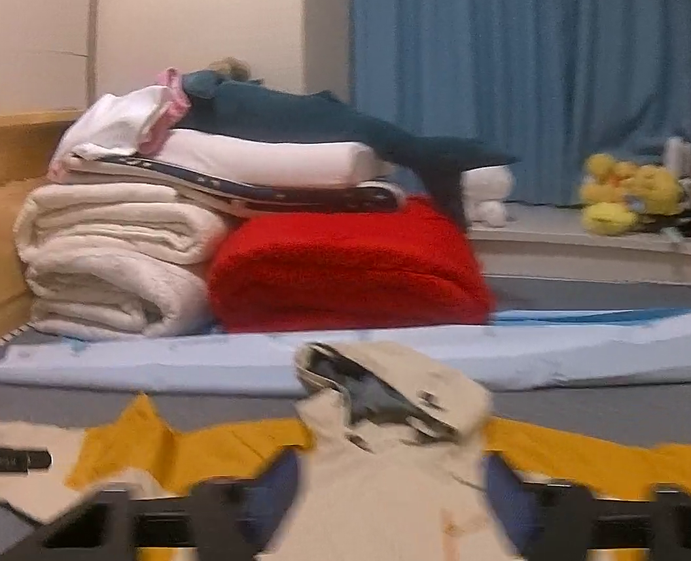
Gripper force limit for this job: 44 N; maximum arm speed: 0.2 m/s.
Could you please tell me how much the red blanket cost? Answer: Sorry, the photo can't show that.
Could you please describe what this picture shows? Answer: It shows a jacket laid out in front of the gripper, with folded bedding and plush toys behind it and a blue curtain in the background.
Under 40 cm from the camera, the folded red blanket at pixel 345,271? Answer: No
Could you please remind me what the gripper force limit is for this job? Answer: The gripper force limit is 44 N.
